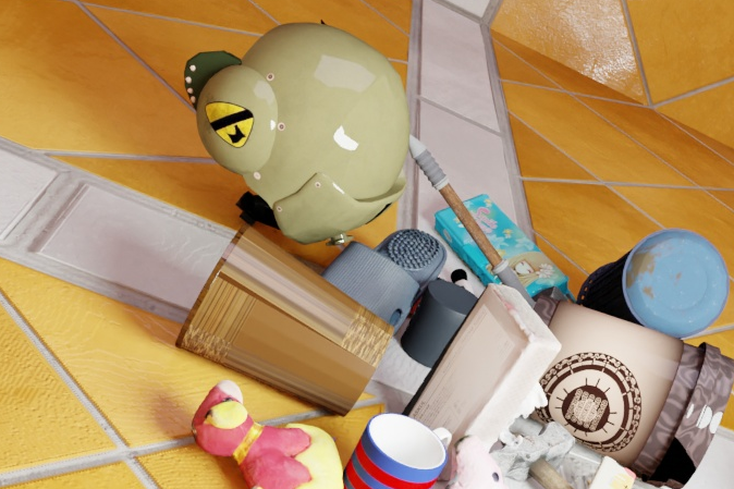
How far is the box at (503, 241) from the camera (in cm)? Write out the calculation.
Endpoints: (472, 197), (570, 298)
Physical size: about 20.2 cm
Size in the image = sqrt((570 - 472)^2 + (298 - 197)^2) = 141 px
Focal length: about 1000 px
Distance from the camera = focal length * physical size / size in the image = 1000 * 20.2 / 141 = 143.3 cm
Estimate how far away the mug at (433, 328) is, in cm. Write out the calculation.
Endpoints: (459, 285), (410, 357)
Physical size: about 10.1 cm
Size in the image = sqrt((459 - 410)^2 + (357 - 285)^2) = 87 px
Distance from the camera = focal length * physical size / size in the image = 1000 * 10.1 / 87 = 116.1 cm
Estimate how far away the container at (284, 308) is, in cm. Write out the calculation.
Endpoints: (205, 282), (373, 374)
Physical size: about 18.1 cm
Size in the image = sqrt((373 - 205)^2 + (374 - 282)^2) = 192 px
Distance from the camera = focal length * physical size / size in the image = 1000 * 18.1 / 192 = 94.3 cm
